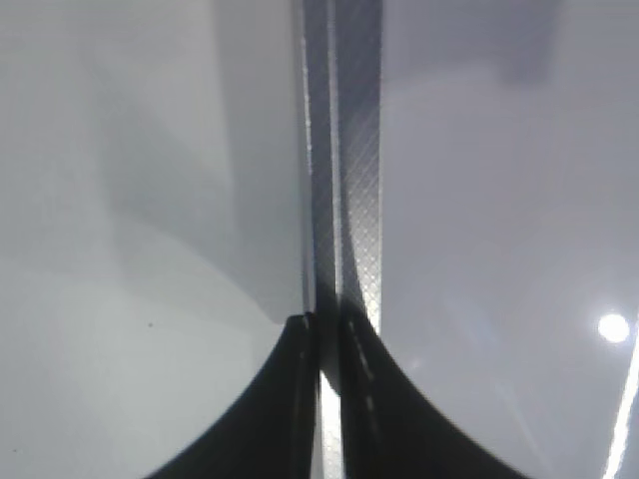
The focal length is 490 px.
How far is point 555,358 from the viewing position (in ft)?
0.502

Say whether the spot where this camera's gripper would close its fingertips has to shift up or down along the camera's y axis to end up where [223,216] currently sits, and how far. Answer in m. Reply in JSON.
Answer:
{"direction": "up", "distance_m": 0.037}

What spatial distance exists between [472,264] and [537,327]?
3.1 centimetres

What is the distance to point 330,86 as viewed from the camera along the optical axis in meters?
0.115

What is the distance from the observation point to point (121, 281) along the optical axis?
0.131 meters

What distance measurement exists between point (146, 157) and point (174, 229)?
2.0cm

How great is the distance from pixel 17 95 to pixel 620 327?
175mm

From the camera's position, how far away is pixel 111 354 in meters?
0.139

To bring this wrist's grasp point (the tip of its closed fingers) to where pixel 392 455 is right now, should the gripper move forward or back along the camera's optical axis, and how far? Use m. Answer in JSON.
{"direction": "back", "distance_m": 0.054}

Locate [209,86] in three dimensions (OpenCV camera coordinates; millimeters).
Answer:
(-26, -32, 116)

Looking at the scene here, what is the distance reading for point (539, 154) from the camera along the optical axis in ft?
0.421

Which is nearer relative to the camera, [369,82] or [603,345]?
[369,82]

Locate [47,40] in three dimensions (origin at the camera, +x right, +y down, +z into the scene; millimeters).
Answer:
(-59, -40, 108)

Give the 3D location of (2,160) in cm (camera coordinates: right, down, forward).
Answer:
(-7.4, -1.5, 11.6)

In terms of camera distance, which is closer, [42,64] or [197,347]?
[42,64]

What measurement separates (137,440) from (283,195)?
0.297 feet

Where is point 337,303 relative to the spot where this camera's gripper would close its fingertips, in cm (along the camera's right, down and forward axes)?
(0.2, -1.4, 1.2)

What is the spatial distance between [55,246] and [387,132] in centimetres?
8.9

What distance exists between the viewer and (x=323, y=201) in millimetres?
124

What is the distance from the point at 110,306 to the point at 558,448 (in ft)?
0.492

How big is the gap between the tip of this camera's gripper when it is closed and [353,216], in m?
0.038

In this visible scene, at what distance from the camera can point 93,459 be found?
0.501ft

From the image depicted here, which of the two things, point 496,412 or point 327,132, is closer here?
point 327,132

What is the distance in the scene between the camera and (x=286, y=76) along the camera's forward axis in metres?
0.117

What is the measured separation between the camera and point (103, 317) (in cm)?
13.5
